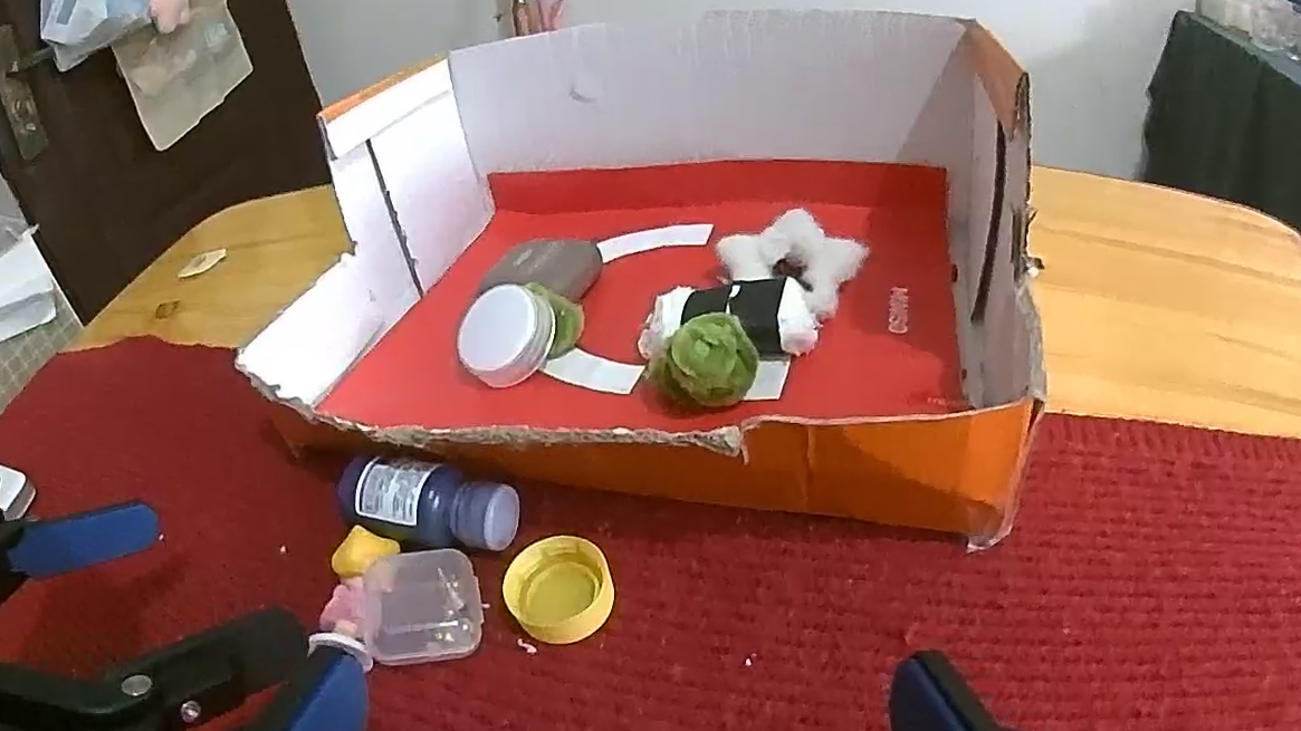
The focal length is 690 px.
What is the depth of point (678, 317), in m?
0.25
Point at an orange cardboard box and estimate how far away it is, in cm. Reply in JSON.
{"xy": [651, 143], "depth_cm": 33.6}
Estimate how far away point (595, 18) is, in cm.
113.1
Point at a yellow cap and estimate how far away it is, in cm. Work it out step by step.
Position in the image: (558, 582)
Edges: (508, 608), (610, 574)
Span in pixels = √((610 - 508)² + (608 - 574)²) = 108 px
Real span ≈ 3.0 cm
Distance = focal length · real span / span in pixels = 690 · 3.0 / 108 = 19.2 cm
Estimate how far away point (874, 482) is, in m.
0.17
